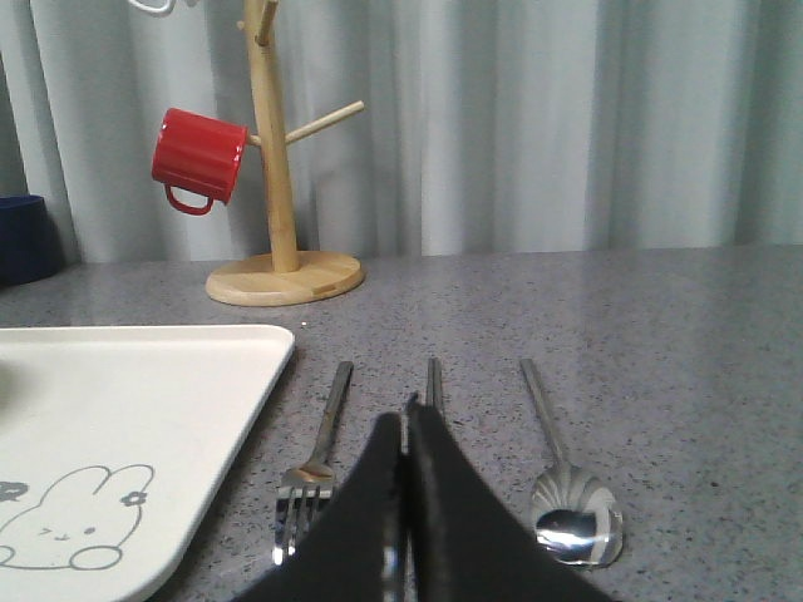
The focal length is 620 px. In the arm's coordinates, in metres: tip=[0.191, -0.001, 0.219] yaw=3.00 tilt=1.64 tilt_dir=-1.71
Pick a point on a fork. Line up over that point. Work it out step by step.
Fork: pixel (308, 483)
Spot straight below the gripper: below the picture
Offset right in the picture ≈ -0.048 m
Offset up in the picture ≈ 0.127 m
Picture right, in the arm's axes = (cos(yaw), sin(yaw)) = (cos(3.00), sin(3.00)) = (-0.990, 0.141)
Picture up, in the arm's axes = (-sin(yaw), cos(yaw)) = (-0.141, -0.990)
Move = offset right × picture right + offset up × picture up = -0.048 × (-0.990, 0.141) + 0.127 × (-0.141, -0.990) = (0.030, -0.132) m
Goal = tip + move = (0.191, -0.001) + (0.030, -0.132) = (0.221, -0.133) m
Length of the move = √(0.030² + (-0.132)²) = 0.135 m
Already lined up (within 0.02 m)? 0.135 ≥ 0.02, so no
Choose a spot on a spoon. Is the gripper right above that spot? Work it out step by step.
Spoon: pixel (575, 517)
Spot straight below the gripper: below the picture
Offset right in the picture ≈ 0.062 m
Offset up in the picture ≈ 0.116 m
Picture right, in the arm's axes = (cos(yaw), sin(yaw)) = (cos(3.00), sin(3.00)) = (-0.990, 0.141)
Picture up, in the arm's axes = (-sin(yaw), cos(yaw)) = (-0.141, -0.990)
Move = offset right × picture right + offset up × picture up = 0.062 × (-0.990, 0.141) + 0.116 × (-0.141, -0.990) = (-0.078, -0.106) m
Goal = tip + move = (0.191, -0.001) + (-0.078, -0.106) = (0.113, -0.107) m
Length of the move = √((-0.078)² + (-0.106)²) = 0.132 m
Lined up (within 0.02 m)? 0.132 ≥ 0.02, so no
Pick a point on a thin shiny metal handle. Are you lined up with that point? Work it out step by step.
Thin shiny metal handle: pixel (533, 383)
Spot straight below the gripper: below the picture
Offset right in the picture ≈ 0.071 m
Offset up in the picture ≈ 0.247 m
Picture right, in the arm's axes = (cos(yaw), sin(yaw)) = (cos(3.00), sin(3.00)) = (-0.990, 0.141)
Picture up, in the arm's axes = (-sin(yaw), cos(yaw)) = (-0.141, -0.990)
Move = offset right × picture right + offset up × picture up = 0.071 × (-0.990, 0.141) + 0.247 × (-0.141, -0.990) = (-0.105, -0.235) m
Goal = tip + move = (0.191, -0.001) + (-0.105, -0.235) = (0.086, -0.236) m
Length of the move = √((-0.105)² + (-0.235)²) = 0.257 m
Lined up (within 0.02 m)? 0.257 ≥ 0.02, so no
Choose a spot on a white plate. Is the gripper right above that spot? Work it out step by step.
White plate: pixel (127, 420)
Spot straight below the gripper: below the picture
Offset right in the picture ≈ -0.167 m
Offset up in the picture ≈ 0.214 m
Picture right, in the arm's axes = (cos(yaw), sin(yaw)) = (cos(3.00), sin(3.00)) = (-0.990, 0.141)
Picture up, in the arm's axes = (-sin(yaw), cos(yaw)) = (-0.141, -0.990)
Move = offset right × picture right + offset up × picture up = -0.167 × (-0.990, 0.141) + 0.214 × (-0.141, -0.990) = (0.135, -0.235) m
Goal = tip + move = (0.191, -0.001) + (0.135, -0.235) = (0.326, -0.236) m
Length of the move = √(0.135² + (-0.235)²) = 0.271 m
Lined up (within 0.02 m)? 0.271 ≥ 0.02, so no
